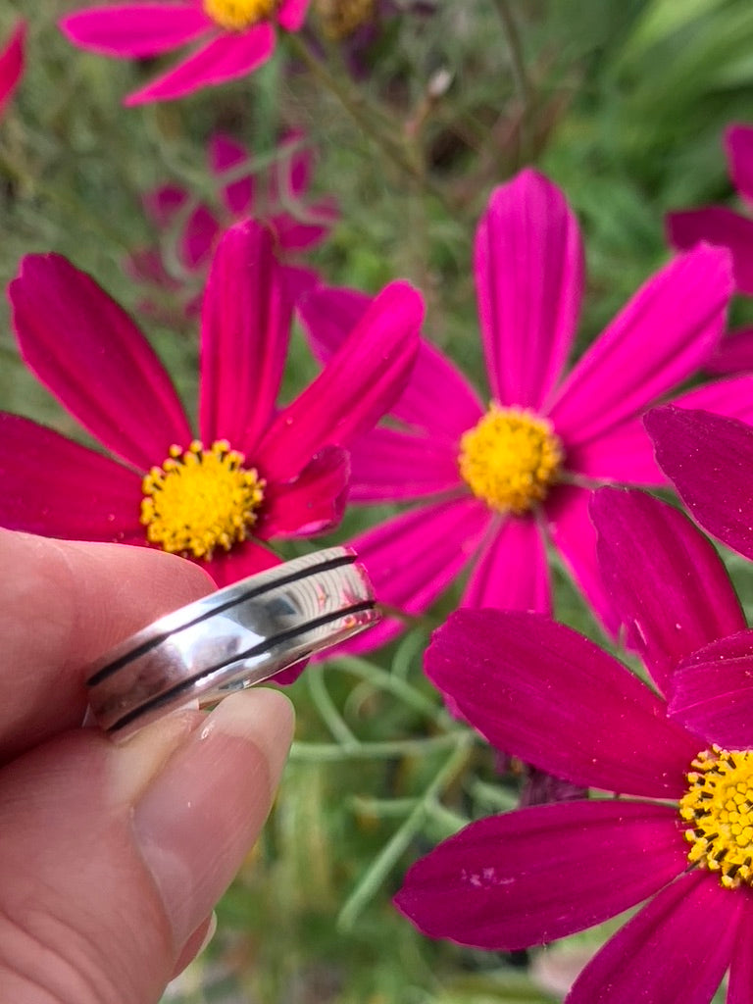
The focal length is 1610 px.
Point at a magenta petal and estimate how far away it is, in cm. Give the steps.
Pixel: (543, 872)
Opposite edges: (399, 908), (681, 839)
Apparent size = sqrt((681 - 399)^2 + (908 - 839)^2) = 290 px
True size: about 2.4 cm
Depth = focal length * true size / apparent size = 1610 * 2.4 / 290 = 13.3 cm
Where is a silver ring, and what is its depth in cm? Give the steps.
Pixel: (231, 639)
Opposite edges: (90, 704), (366, 577)
Apparent size = sqrt((366 - 90)^2 + (704 - 577)^2) = 304 px
True size: about 2.2 cm
Depth = focal length * true size / apparent size = 1610 * 2.2 / 304 = 11.7 cm
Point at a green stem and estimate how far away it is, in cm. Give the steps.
Pixel: (402, 837)
Opposite edges: (339, 928), (472, 737)
Apparent size = sqrt((472 - 339)^2 + (928 - 737)^2) = 233 px
True size: about 2.7 cm
Depth = focal length * true size / apparent size = 1610 * 2.7 / 233 = 18.7 cm
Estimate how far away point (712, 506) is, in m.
0.131
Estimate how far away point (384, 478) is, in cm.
17.6
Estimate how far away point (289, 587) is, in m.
0.120
